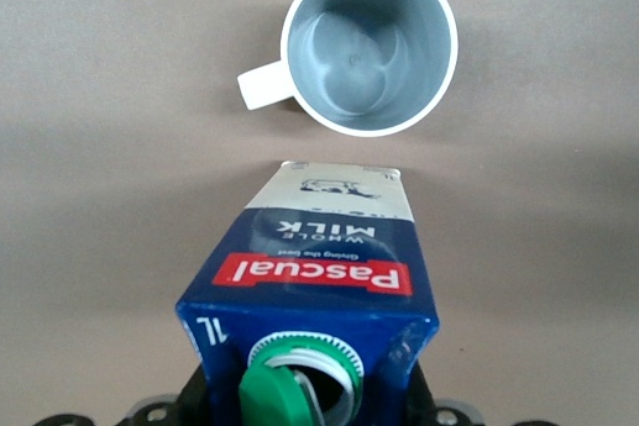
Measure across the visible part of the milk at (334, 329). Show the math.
True size ~ 6.5 cm
Edge pixels: (188, 332), (437, 328)
Size in the image = sqrt((437 - 188)**2 + (332 - 328)**2) = 249 px
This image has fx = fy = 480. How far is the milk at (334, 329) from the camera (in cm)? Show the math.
Depth = focal length * true size / size in the image = 480 * 6.5 / 249 = 12.5 cm
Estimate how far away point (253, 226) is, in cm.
17.5
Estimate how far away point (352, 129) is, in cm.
23.4
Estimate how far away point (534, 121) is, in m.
0.330
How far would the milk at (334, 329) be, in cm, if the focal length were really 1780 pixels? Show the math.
Depth = focal length * true size / size in the image = 1780 * 6.5 / 249 = 46.5 cm
